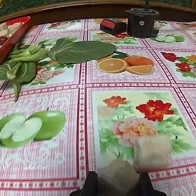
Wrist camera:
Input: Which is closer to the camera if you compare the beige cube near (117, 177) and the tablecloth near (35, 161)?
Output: The beige cube.
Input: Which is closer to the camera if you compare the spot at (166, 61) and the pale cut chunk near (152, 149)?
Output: The pale cut chunk near (152, 149).
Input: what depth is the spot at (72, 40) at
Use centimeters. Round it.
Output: Approximately 35 cm.
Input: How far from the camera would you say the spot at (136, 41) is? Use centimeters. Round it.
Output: Approximately 34 cm.
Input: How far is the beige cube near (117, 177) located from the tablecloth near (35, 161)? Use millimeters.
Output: Approximately 77 mm.
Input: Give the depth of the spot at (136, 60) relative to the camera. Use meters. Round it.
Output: Approximately 0.27 m.
